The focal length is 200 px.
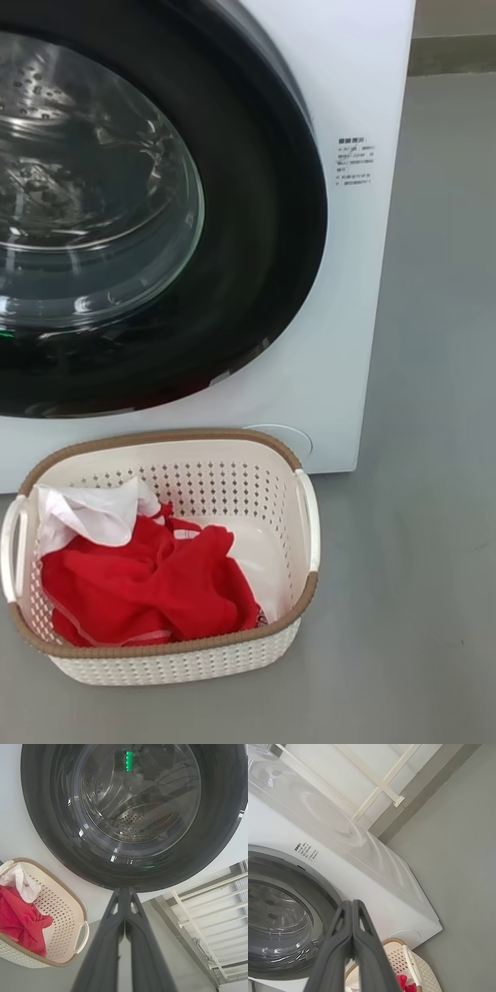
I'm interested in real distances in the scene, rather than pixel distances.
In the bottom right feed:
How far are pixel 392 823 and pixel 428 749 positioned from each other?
480 millimetres

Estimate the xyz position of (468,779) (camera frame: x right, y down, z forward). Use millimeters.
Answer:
(427, -398, 943)

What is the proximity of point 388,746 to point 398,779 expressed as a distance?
193 mm

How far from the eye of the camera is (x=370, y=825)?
4.247ft

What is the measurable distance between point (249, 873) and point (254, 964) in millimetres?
346

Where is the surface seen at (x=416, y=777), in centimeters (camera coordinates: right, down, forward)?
(26.0, -54.3, 122.8)

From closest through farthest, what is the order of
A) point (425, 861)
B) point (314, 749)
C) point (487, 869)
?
1. point (487, 869)
2. point (425, 861)
3. point (314, 749)

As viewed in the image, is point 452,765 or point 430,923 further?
point 452,765

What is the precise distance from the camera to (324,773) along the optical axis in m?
1.118

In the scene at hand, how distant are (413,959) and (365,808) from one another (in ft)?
2.948

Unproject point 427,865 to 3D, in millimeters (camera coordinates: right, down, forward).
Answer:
(217, -9, 826)

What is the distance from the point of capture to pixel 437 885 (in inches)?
28.40

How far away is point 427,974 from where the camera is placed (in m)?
0.468

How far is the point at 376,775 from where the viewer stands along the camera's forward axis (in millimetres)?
1132

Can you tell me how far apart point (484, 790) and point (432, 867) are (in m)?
0.361

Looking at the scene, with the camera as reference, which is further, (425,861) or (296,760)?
(296,760)

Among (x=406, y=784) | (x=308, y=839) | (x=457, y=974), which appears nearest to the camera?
(x=308, y=839)

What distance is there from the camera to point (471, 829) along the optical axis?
0.752 m

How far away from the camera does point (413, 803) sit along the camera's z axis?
44.06 inches

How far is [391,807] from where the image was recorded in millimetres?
1242

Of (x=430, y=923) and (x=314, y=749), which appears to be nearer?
(x=430, y=923)

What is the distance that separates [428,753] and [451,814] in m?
0.525

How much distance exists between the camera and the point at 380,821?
124.3cm
